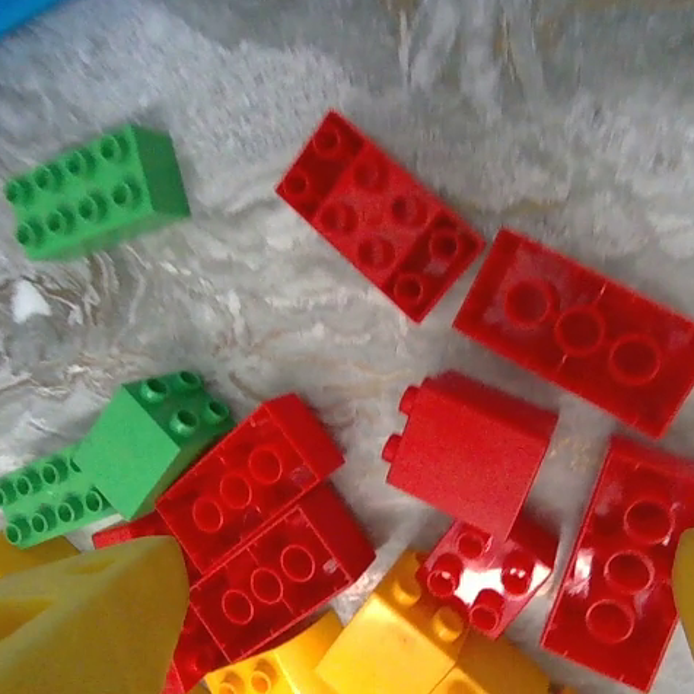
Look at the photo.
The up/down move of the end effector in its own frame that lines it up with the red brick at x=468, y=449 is 2.1 cm down.
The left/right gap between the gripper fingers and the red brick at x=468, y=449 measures 1.1 cm to the right.
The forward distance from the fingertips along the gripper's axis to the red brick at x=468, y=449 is 6.0 cm.
